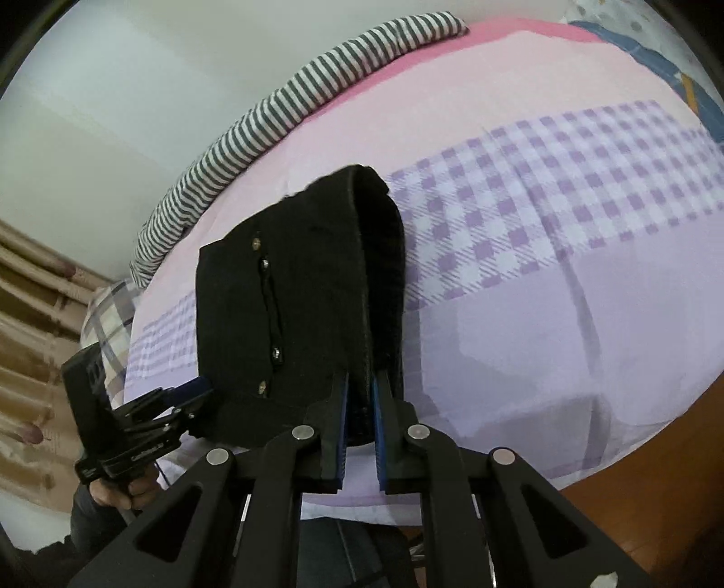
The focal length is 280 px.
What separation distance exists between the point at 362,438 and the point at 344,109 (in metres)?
0.428

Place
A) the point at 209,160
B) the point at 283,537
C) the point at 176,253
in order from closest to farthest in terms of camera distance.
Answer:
1. the point at 283,537
2. the point at 209,160
3. the point at 176,253

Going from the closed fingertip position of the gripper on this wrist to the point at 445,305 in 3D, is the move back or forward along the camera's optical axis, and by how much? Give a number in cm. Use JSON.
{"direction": "forward", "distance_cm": 3.9}

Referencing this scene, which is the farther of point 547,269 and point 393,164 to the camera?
point 393,164

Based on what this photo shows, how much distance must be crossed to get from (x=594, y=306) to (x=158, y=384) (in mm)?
597

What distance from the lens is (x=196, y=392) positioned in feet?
0.744

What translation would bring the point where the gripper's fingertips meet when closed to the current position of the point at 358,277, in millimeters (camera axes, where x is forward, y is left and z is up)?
(8, 2, 51)

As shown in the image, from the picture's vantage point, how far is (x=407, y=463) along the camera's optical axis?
0.225ft

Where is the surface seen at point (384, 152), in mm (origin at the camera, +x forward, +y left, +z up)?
(255, -25, 159)

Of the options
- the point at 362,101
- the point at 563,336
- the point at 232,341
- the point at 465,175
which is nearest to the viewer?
the point at 563,336

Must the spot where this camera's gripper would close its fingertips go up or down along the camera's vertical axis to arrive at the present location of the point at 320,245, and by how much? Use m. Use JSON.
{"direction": "up", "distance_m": 0.072}

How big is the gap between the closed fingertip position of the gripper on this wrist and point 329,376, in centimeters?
2.0

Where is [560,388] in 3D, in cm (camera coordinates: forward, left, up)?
(11.2, -10.3, -4.2)

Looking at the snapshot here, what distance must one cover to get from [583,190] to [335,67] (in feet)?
1.410

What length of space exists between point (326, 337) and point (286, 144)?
16.24 inches

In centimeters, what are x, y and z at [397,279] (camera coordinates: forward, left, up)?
(17.6, -2.3, 1.8)

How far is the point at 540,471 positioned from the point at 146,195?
986 millimetres

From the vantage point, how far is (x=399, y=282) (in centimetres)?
17.6

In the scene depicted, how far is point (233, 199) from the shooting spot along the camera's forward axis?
0.448m

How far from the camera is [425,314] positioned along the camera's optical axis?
0.174m

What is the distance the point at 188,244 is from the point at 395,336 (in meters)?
0.551

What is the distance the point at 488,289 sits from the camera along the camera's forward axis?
0.155 meters

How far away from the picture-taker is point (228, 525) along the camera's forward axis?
48 mm

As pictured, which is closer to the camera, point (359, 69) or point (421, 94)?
point (421, 94)

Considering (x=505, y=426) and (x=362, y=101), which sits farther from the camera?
(x=362, y=101)

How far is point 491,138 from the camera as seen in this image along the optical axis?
0.616 feet

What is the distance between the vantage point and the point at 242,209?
1.316 feet
